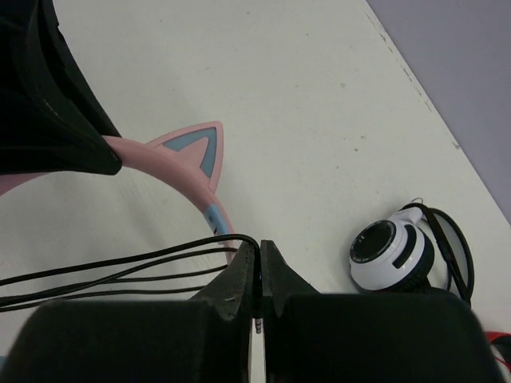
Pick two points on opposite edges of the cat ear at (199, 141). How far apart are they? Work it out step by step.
Physical span ≈ 3.5 cm
Opposite edges: (184, 163), (213, 122)
Span in the image = √((213 − 184)² + (163 − 122)²) = 50 px
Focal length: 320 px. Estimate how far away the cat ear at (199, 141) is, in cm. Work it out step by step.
Depth = focal length × physical span ÷ span in the image = 320 × 3.5 ÷ 50 = 22.4 cm
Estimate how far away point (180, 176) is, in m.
0.195
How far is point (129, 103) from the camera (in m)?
0.370
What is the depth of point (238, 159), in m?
0.400
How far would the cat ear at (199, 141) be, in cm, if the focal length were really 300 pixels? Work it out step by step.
Depth = focal length × physical span ÷ span in the image = 300 × 3.5 ÷ 50 = 21.0 cm
